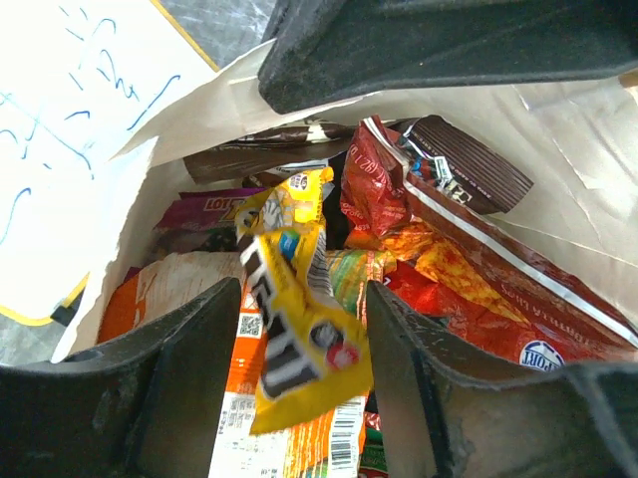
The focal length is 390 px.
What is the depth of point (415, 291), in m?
0.21
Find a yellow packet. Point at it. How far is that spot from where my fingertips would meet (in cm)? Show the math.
Where the fingertips would meet: pixel (321, 290), depth ~ 14.9 cm
Yellow packet: pixel (317, 367), depth ~ 14.7 cm
Forward = object depth - fingertip depth = 14.7 - 14.9 = -0.2 cm
Right of the fingertips ~ -0.1 cm
Down from the fingertips ~ 2.9 cm
Total distance = sqrt(forward**2 + right**2 + down**2) = sqrt((-0.2)**2 + (-0.1)**2 + 2.9**2) = 2.9 cm
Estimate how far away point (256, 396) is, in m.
0.16
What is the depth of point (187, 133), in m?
0.12
